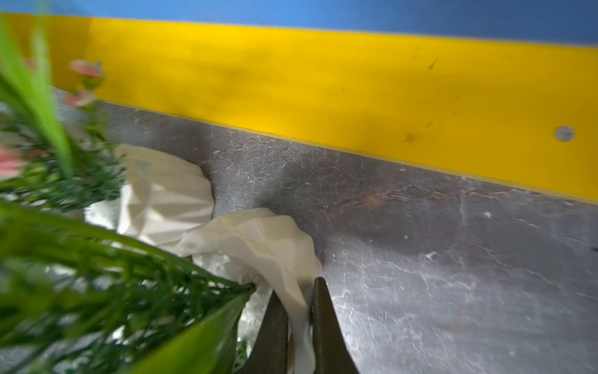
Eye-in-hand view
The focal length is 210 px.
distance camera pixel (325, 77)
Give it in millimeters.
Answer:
177 mm
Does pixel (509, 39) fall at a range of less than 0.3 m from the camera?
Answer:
yes
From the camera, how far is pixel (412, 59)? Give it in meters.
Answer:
0.160 m
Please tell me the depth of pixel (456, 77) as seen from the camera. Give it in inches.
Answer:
6.0 in
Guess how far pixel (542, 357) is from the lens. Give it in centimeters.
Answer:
13.6 cm
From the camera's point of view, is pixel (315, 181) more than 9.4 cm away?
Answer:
yes
